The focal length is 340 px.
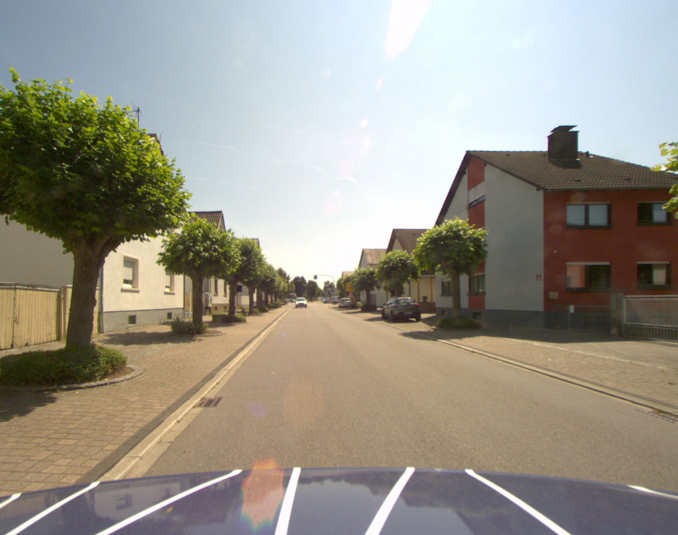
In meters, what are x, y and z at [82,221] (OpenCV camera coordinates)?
(-4.27, -0.77, 5.17)

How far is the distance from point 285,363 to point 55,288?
966 centimetres

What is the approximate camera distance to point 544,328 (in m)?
15.9

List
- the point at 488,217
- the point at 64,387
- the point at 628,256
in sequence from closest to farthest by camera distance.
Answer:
the point at 64,387 → the point at 628,256 → the point at 488,217

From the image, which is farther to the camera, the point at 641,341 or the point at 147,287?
the point at 147,287

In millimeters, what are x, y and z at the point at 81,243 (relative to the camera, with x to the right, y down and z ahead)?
(-4623, -433, 5523)

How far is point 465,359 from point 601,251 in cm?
1114

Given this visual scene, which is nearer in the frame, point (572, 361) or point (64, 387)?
point (64, 387)

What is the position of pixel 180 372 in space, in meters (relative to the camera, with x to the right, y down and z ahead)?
(-3.52, 2.32, 6.83)

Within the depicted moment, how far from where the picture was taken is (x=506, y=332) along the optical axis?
15209 mm

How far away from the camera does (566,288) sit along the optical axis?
1606 centimetres

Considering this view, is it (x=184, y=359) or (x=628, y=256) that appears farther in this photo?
(x=628, y=256)

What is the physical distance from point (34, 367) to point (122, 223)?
9.07 feet

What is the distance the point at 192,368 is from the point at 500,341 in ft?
34.6

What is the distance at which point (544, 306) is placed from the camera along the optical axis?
1595cm

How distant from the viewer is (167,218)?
5.88 meters

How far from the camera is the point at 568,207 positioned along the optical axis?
54.4ft

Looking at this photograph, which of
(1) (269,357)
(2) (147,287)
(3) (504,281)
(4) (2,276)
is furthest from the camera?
(3) (504,281)

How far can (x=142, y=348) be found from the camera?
373 inches

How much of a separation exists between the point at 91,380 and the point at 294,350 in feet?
20.3

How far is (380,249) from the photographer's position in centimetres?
5752

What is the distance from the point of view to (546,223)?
53.4 feet

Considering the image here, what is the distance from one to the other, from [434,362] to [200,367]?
5.85m
